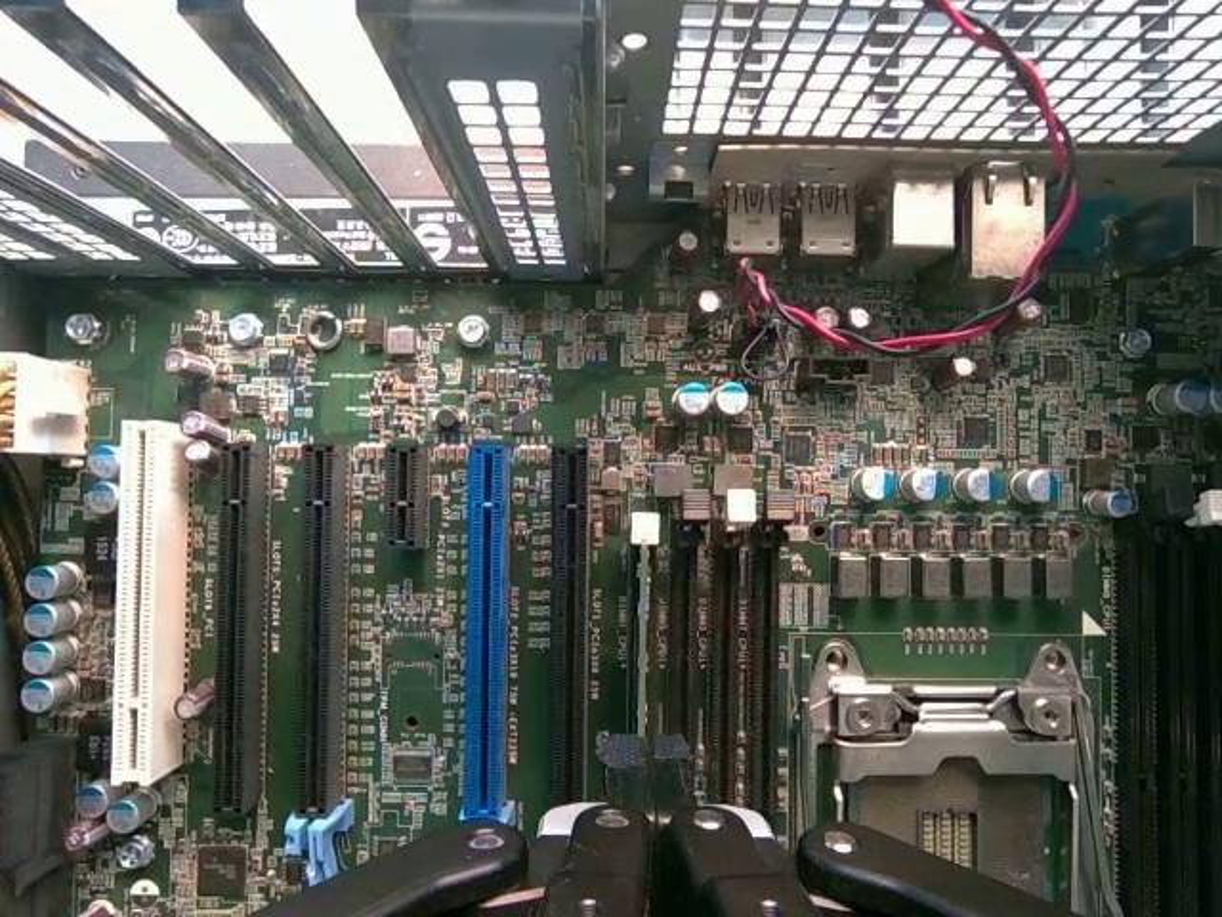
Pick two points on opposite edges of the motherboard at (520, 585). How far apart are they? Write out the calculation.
Real size ≈ 26.8 cm
Edges: (46, 588), (1115, 583)
Size in the image = √((1115 − 46)² + (588 − 583)²) = 1069 px
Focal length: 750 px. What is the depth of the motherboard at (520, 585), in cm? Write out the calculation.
Distance = focal length × real size ÷ size in the image = 750 × 26.8 ÷ 1069 = 18.8 cm
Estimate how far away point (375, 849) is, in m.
0.188
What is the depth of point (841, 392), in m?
0.193
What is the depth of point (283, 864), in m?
0.187
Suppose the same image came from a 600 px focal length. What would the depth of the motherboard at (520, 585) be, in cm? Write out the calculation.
Distance = focal length × real size ÷ size in the image = 600 × 26.8 ÷ 1069 = 15.0 cm
